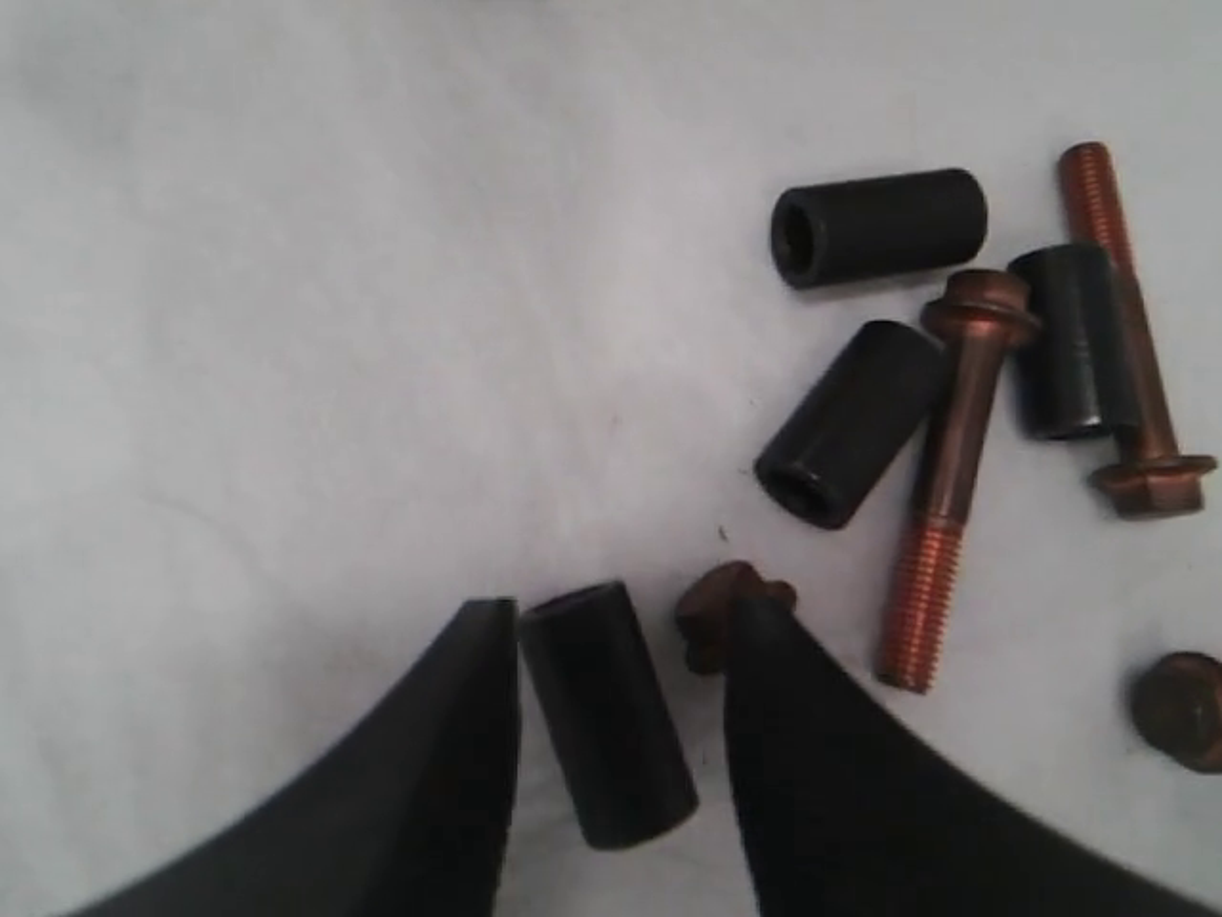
(1) Find the true width of the sleeve at 608,723.
Solution: 1.7cm.
(2) Tell me the actual length of the sleeve at 608,723.
(A) 5.4cm
(B) 3.5cm
Solution: (B)
